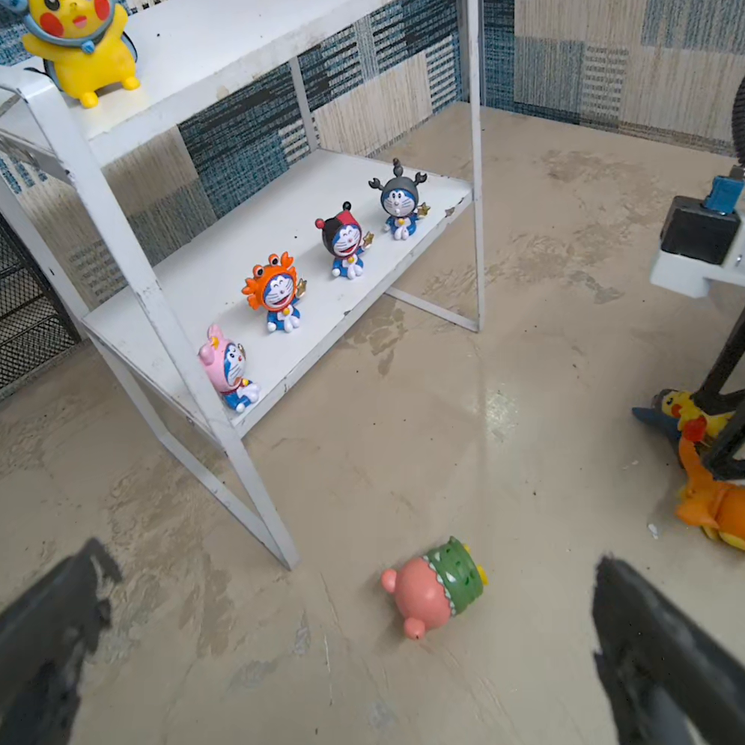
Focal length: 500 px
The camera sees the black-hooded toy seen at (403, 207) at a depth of 0.382 m.
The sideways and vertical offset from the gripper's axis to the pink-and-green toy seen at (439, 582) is 0.064 m to the right and 0.221 m down.
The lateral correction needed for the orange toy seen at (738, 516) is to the right.
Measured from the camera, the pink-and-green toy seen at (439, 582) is 0.336 m away.
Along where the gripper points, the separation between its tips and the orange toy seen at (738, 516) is 0.170 m.
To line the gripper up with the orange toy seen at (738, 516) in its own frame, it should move 0.259 m to the right and 0.178 m down.
